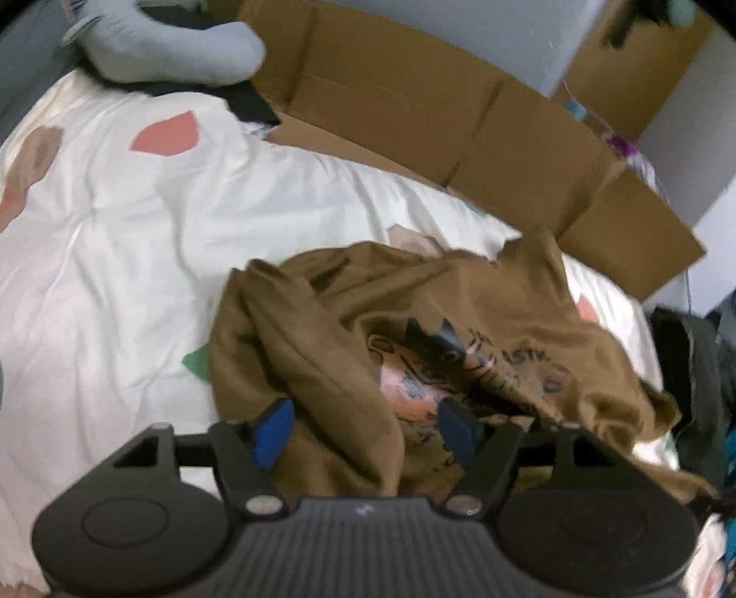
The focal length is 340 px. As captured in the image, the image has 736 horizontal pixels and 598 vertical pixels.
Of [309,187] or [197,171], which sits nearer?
[197,171]

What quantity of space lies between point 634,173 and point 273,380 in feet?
1.792

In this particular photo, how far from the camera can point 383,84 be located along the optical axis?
1.392 feet

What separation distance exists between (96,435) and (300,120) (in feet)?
1.730

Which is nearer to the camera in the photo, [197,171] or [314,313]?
[314,313]

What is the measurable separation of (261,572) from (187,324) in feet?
0.685

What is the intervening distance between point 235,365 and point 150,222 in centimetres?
15.0

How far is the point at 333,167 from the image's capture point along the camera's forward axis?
0.387m

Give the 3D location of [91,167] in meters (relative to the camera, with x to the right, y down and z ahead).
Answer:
(-0.253, -0.138, 0.213)

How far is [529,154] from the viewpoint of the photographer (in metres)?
0.437

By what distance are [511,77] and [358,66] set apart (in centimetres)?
22.2

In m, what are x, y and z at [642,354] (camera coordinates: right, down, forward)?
(0.435, 0.055, 0.423)

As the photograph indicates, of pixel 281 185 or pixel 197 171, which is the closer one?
pixel 197 171

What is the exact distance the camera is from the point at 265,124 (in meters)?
0.401

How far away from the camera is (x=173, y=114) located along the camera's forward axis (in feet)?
0.860

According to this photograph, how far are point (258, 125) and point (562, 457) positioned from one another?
0.479 m

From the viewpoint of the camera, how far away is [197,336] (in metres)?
0.213

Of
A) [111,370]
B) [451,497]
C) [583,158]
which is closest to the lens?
[451,497]

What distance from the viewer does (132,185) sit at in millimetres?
234

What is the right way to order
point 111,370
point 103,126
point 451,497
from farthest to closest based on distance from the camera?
point 103,126
point 111,370
point 451,497

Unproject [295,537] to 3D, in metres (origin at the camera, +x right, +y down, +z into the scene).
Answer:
(-0.013, 0.037, 0.049)

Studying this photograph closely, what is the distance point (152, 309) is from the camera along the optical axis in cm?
20.8

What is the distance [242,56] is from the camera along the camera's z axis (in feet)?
1.058
